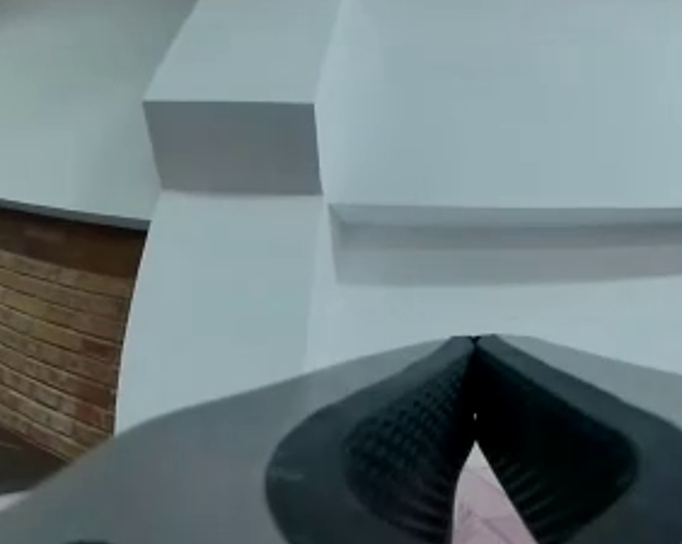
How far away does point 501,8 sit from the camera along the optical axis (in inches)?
35.24

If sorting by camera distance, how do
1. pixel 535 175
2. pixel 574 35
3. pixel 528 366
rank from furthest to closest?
pixel 574 35 > pixel 535 175 > pixel 528 366

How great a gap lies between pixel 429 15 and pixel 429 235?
2.315 feet

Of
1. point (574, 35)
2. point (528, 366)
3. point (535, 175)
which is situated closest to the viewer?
point (528, 366)

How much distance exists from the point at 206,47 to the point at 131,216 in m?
0.474

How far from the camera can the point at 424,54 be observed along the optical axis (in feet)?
2.951

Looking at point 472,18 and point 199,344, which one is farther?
point 472,18

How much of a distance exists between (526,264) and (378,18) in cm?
88.0

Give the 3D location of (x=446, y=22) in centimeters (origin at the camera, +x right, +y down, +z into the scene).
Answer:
(28.8, -76.2, 91.7)

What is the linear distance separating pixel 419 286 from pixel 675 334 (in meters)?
0.717

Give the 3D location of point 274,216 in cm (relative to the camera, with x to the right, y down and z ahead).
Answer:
(-14.7, -11.7, 82.9)

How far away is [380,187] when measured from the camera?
82.9 centimetres

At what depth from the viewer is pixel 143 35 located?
116.0 cm

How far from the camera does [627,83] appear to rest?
0.757 meters

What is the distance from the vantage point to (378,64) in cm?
91.7

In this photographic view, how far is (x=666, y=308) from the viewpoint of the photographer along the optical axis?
76.3 centimetres

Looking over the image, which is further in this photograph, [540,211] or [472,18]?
[472,18]

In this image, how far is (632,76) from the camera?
0.757 meters

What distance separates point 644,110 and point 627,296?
0.558 m

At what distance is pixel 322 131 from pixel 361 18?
536mm

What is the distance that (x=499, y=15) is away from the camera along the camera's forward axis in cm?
89.1

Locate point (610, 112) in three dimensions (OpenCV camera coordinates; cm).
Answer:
(73.2, -41.2, 74.9)

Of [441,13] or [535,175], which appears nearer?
[535,175]
